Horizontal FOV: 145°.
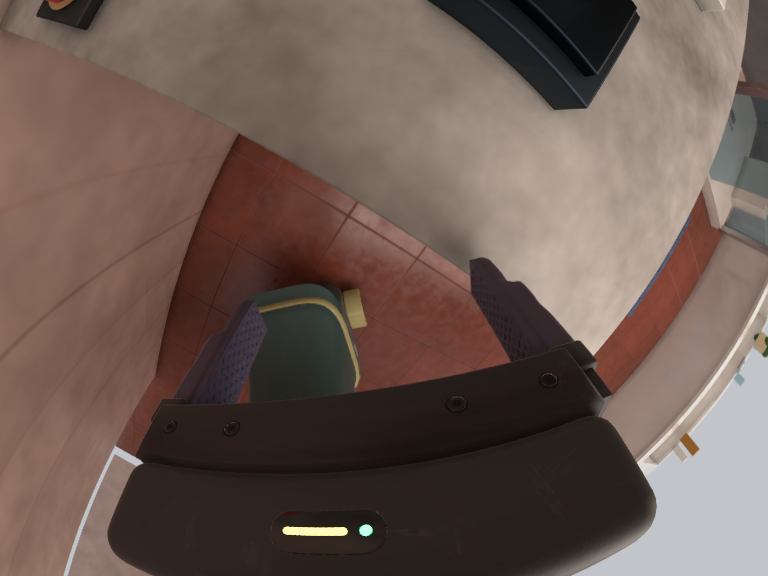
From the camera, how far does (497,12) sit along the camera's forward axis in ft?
0.269

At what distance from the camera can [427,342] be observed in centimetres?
130.3

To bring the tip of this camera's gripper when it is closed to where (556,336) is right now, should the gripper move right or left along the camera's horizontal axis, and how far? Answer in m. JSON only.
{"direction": "right", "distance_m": 0.065}

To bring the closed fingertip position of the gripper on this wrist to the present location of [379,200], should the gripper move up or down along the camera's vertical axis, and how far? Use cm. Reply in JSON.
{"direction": "up", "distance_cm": 4.6}

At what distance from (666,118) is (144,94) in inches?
25.21

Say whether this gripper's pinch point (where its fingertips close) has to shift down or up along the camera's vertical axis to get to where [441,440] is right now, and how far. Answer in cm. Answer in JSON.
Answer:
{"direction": "down", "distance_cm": 2.3}

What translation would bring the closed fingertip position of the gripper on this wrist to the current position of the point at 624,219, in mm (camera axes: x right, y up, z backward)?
(178, 52, -9)

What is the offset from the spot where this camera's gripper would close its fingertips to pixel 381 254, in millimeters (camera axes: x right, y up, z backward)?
(2, 126, -948)

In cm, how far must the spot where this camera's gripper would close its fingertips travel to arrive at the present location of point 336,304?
74.0

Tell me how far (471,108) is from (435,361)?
131.9 centimetres

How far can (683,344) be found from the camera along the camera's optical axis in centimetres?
143.3

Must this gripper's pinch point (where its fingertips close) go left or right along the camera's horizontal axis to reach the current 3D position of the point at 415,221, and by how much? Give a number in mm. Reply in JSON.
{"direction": "right", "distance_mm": 27}

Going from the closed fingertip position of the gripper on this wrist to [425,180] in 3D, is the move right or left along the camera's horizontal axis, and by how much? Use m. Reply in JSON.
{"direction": "right", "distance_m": 0.031}

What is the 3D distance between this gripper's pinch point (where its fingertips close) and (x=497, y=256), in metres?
0.079

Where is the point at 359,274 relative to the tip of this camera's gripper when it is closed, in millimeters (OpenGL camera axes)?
(-80, 54, -972)

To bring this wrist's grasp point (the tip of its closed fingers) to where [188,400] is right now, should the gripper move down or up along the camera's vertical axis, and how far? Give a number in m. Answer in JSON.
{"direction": "down", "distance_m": 0.035}

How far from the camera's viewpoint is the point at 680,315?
1.536 m

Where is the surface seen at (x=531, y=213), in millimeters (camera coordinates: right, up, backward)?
(82, 42, -153)

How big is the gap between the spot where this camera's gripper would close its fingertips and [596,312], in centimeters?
17.9

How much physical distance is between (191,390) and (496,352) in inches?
57.63
